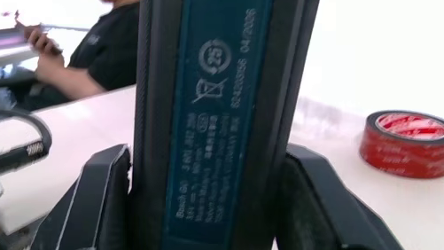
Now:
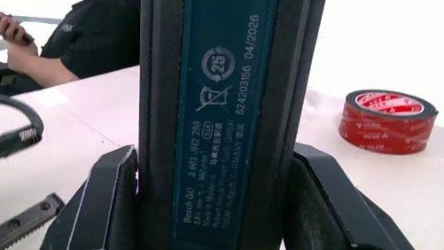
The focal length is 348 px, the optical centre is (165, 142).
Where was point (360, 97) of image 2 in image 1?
[382, 118]
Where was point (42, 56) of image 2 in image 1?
[69, 68]
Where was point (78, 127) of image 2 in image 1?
[99, 142]
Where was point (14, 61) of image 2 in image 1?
[42, 72]
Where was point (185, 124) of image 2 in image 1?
moved
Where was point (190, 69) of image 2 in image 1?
moved
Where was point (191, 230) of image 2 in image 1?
moved
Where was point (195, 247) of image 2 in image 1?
moved
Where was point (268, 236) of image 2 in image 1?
on the gripper
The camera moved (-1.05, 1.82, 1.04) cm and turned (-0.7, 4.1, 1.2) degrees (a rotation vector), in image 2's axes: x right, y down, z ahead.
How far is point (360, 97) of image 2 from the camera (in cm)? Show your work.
In image 1: (382, 118)
Lens distortion: small
Corrected for the turn = (382, 118) rotated by (0.7, -4.1, -1.2) degrees = (348, 111)
Parallax in y = 111 − 97 = 14 px
Pixels from centre = 111 − 142 = -31 px
Depth = (focal length × move down − pixels from centre × move ahead) ÷ parallax = (348 × 1.82 − (-31) × 1.04) ÷ 14 = (633.36 − (-32.24)) ÷ 14 = 665.6 ÷ 14 = 47.5 cm
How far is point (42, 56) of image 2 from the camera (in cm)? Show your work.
In image 1: (69, 68)
Lens distortion: small
Corrected for the turn = (69, 68) rotated by (0.7, -4.1, -1.2) degrees = (40, 64)
Parallax in y = 64 − 56 = 8 px, too small to triangulate
Estimated depth ≈ 94.3 cm
